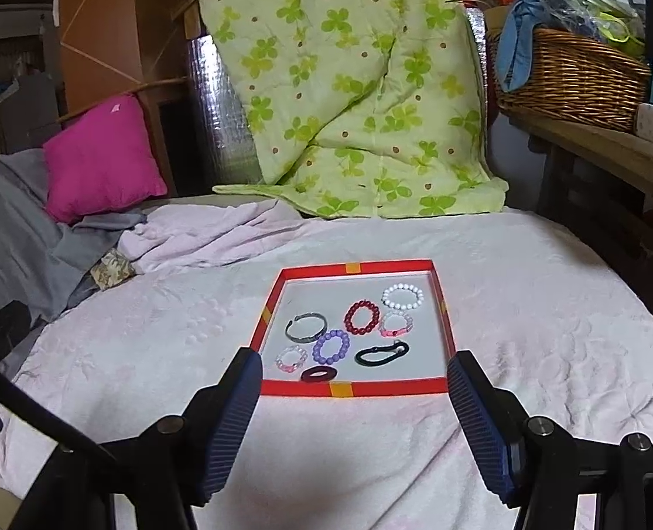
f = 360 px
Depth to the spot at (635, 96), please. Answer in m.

The spot at (635, 96) sits about 0.522 m away.

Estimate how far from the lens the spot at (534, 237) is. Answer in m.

Roughly 0.702 m from the viewpoint.

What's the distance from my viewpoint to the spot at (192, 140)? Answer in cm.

It's 122.0 cm away.

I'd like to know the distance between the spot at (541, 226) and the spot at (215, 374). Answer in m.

Roughly 0.756 m in a straight line.

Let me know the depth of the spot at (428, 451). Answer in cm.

The spot at (428, 451) sits about 33.1 cm away.

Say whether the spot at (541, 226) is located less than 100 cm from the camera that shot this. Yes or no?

Yes.

